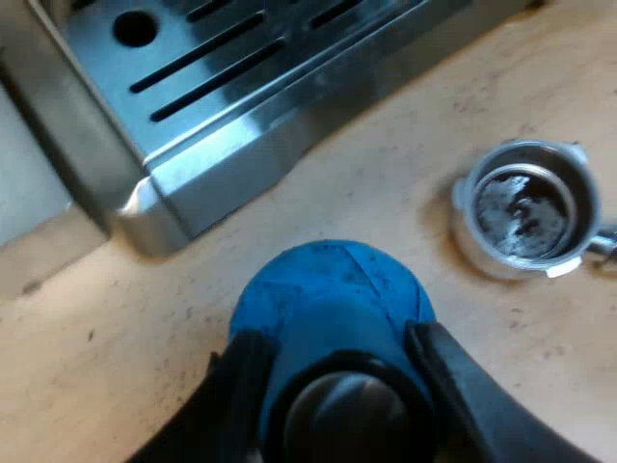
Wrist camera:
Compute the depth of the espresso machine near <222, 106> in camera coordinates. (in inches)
9.7

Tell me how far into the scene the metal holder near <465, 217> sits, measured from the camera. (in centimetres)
26.2

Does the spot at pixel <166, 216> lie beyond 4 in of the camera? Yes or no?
yes

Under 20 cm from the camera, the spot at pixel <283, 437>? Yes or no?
yes

